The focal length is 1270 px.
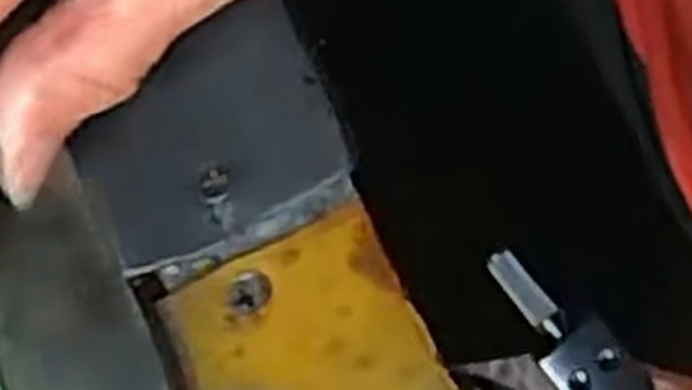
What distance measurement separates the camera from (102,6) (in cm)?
22.3

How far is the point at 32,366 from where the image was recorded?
0.246 metres

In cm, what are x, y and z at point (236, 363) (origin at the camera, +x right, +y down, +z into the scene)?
(-2.1, 3.2, 24.6)

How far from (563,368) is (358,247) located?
0.055 m

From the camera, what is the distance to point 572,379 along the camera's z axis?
0.212 meters

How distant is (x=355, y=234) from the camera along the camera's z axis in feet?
0.825

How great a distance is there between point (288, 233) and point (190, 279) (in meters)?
0.021

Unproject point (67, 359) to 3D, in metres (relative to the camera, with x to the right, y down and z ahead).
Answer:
(-0.052, 0.031, 0.246)

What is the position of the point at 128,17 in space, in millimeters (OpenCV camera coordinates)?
(-37, -30, 223)

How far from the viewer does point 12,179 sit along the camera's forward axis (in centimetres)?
23.3

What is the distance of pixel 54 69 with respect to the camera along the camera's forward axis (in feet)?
0.738

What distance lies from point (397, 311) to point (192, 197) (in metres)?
0.045

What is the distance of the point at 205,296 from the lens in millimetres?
249

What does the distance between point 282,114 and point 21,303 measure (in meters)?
0.062

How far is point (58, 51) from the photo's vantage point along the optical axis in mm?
224

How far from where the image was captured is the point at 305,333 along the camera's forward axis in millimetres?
247
